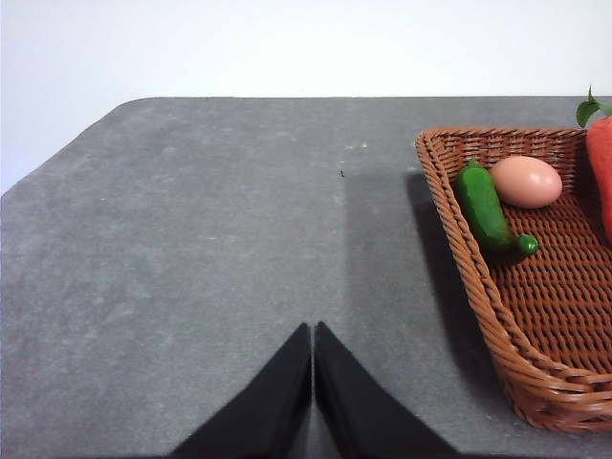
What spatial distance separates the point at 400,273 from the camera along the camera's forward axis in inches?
12.96

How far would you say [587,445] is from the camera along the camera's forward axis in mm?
215

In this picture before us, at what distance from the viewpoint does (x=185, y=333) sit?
0.920ft

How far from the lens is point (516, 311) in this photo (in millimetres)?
280

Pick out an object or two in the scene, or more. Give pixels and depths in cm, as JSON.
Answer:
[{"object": "basket", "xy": [477, 288], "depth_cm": 21.9}]

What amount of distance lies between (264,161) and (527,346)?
370mm

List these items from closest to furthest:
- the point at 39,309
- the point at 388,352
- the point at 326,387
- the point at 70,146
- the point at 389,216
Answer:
the point at 326,387
the point at 388,352
the point at 39,309
the point at 389,216
the point at 70,146

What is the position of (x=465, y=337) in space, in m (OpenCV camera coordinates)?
(0.096, 0.068, 0.275)

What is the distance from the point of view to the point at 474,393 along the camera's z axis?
0.791 feet

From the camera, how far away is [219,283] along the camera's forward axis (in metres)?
0.320

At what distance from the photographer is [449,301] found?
0.990 feet

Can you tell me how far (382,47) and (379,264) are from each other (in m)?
0.449

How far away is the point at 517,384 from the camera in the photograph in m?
0.188

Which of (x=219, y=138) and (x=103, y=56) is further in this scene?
(x=103, y=56)

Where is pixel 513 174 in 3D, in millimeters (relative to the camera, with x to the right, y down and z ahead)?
(168, -47, 367)

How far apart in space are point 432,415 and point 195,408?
0.415ft

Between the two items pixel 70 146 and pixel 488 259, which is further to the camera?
pixel 70 146

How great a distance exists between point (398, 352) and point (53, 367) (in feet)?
0.676
